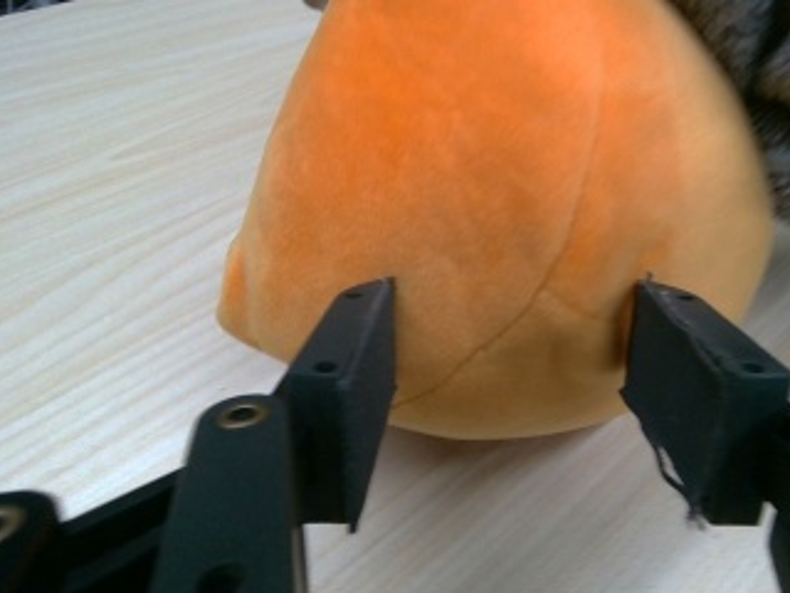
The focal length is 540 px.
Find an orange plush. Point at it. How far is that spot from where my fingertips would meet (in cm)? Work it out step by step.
Where the fingertips would meet: at (514, 332), depth: about 11.4 cm
Orange plush: at (509, 164), depth: about 11.3 cm
Ahead = object depth - fingertip depth = 11.3 - 11.4 = -0.1 cm
Right of the fingertips: about -0.1 cm
Down from the fingertips: about -3.5 cm
Straight-line distance = sqrt(ahead^2 + right^2 + down^2) = sqrt((-0.1)^2 + (-0.1)^2 + (-3.5)^2) = 3.5 cm
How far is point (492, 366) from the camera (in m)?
0.11
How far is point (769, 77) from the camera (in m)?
0.13
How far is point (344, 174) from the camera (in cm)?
10.3
